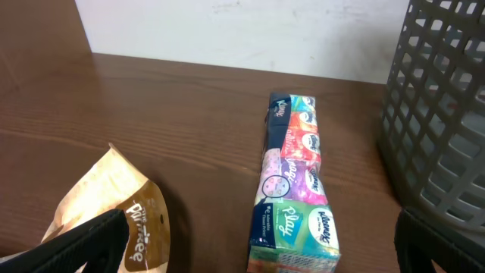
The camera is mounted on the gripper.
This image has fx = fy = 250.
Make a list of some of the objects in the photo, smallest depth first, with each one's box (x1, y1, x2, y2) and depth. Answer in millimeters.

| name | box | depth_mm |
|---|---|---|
| brown paper bag | [42, 144, 171, 273] | 201 |
| colorful tissue pack | [247, 93, 340, 273] | 203 |
| gray plastic basket | [378, 0, 485, 233] | 241 |

